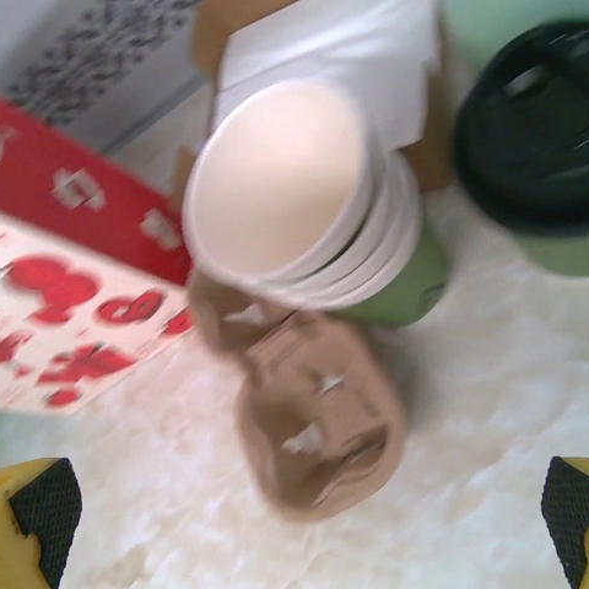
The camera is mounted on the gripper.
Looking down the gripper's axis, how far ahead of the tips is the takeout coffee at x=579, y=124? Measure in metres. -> About 0.111 metres.
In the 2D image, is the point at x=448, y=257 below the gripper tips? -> No.
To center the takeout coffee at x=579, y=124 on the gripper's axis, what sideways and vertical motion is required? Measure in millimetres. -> Right by 96 millimetres, then up by 55 millimetres.
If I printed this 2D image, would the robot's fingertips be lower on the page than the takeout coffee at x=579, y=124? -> Yes.
